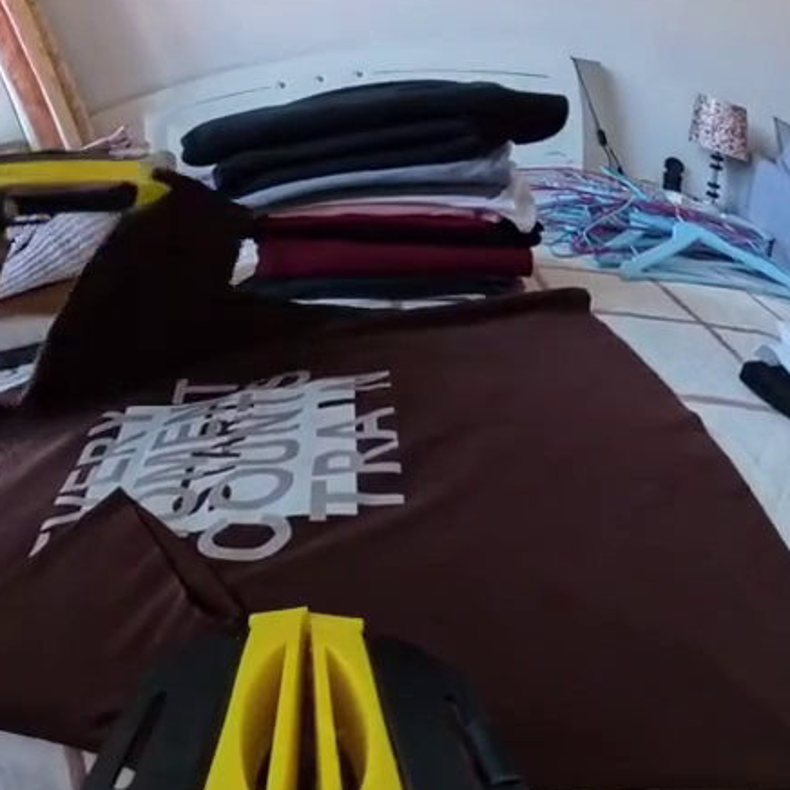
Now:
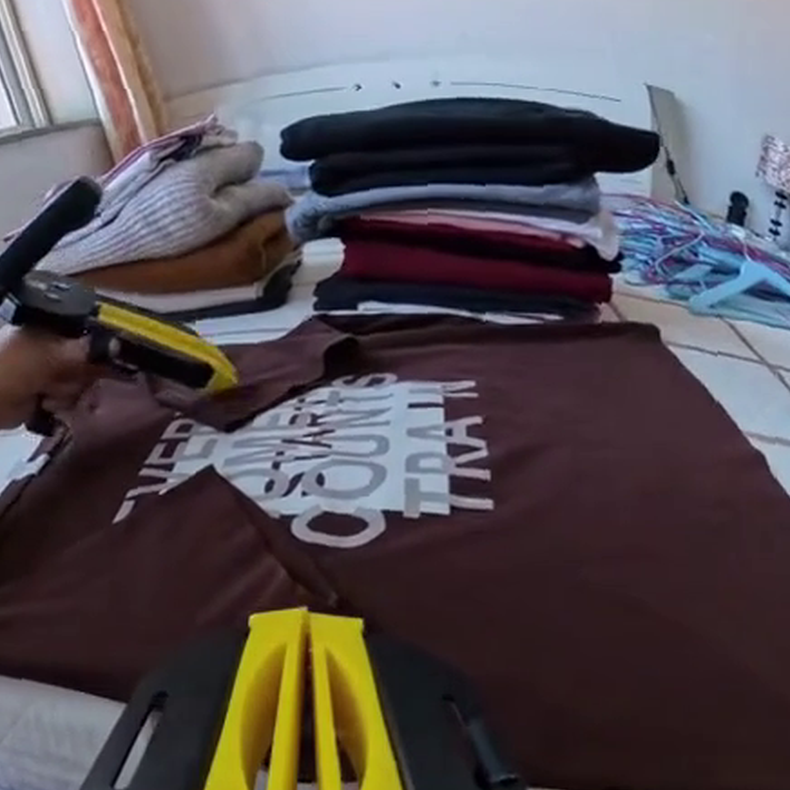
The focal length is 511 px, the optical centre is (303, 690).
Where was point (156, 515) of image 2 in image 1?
[69, 544]
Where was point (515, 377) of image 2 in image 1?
[433, 362]
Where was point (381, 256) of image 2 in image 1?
[294, 253]
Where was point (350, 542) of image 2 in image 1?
[256, 554]
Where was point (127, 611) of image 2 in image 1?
[41, 647]
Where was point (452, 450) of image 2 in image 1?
[362, 446]
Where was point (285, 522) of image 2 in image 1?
[192, 540]
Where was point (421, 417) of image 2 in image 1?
[332, 415]
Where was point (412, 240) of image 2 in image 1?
[324, 232]
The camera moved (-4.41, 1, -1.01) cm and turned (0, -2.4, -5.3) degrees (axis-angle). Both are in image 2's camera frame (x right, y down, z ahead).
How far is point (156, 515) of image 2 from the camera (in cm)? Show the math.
Same point in image 1: (69, 544)
Lens distortion: too large to triangulate
Depth by eye ≈ 41.6 cm
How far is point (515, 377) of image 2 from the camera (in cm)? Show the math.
Same point in image 1: (433, 362)
Lens distortion: too large to triangulate
Depth by eye ≈ 46.4 cm
